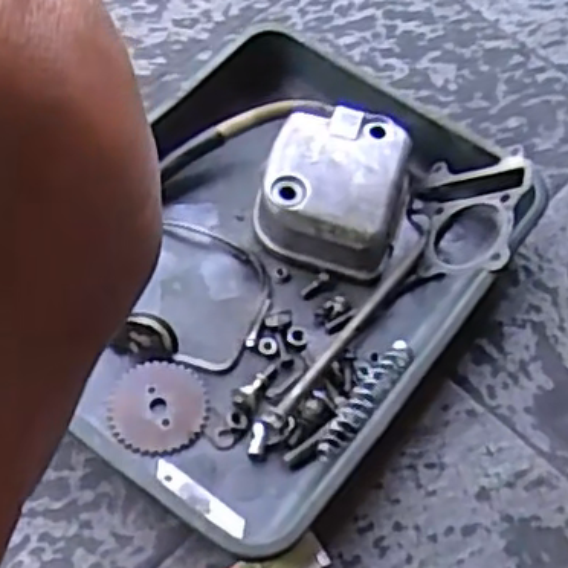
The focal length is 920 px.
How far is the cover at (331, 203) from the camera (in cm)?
67.2
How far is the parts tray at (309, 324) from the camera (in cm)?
63.5
